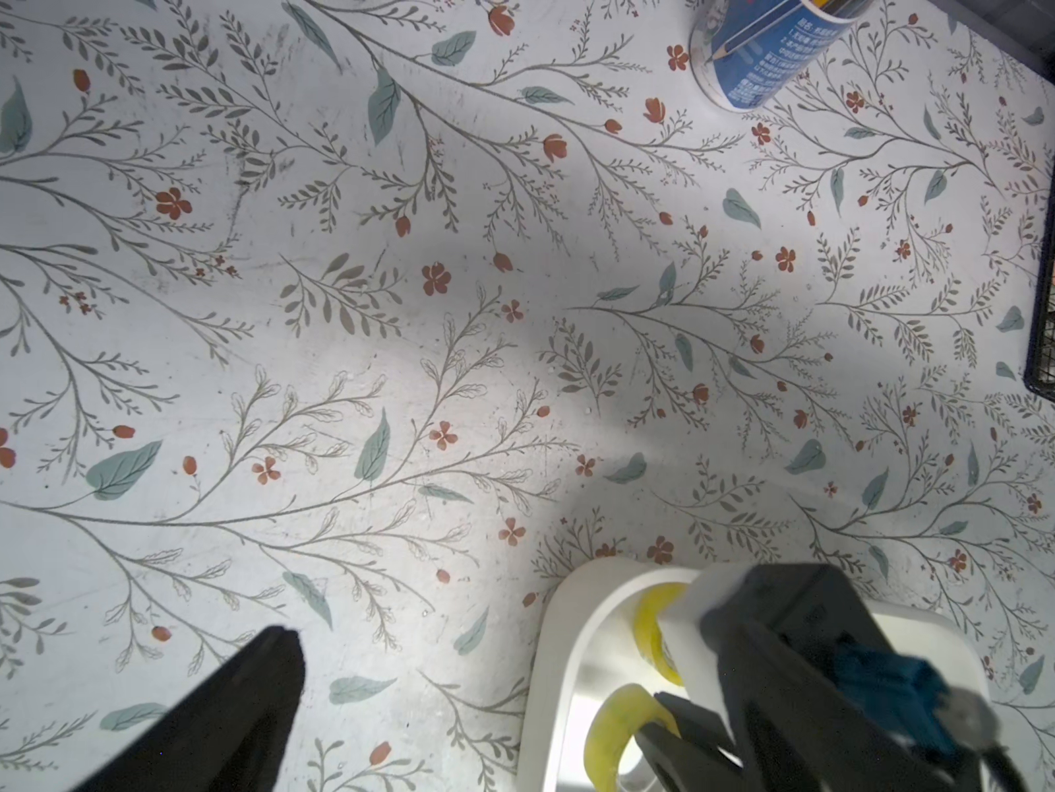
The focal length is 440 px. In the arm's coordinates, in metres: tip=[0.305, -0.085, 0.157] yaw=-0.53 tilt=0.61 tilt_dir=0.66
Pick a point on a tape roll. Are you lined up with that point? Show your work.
Tape roll: pixel (632, 707)
Spot straight below the gripper: (437, 523)
Gap right in the picture: about 0.081 m
Gap up in the picture: about -0.071 m
Picture right, in the arm's axes = (cos(yaw), sin(yaw)) = (cos(-0.53), sin(-0.53)) = (0.863, -0.506)
Picture up, in the arm's axes = (-sin(yaw), cos(yaw)) = (0.506, 0.863)
Move = gap right * picture right + gap up * picture up = 0.081 * (0.863, -0.506) + (-0.071) * (0.506, 0.863) = (0.034, -0.102) m
Goal = tip + move = (0.305, -0.085) + (0.034, -0.102) = (0.339, -0.187) m
Length of the move = sqrt(0.034^2 + (-0.102)^2) = 0.108 m
Lined up (within 0.02 m)? 0.108 >= 0.02, so no
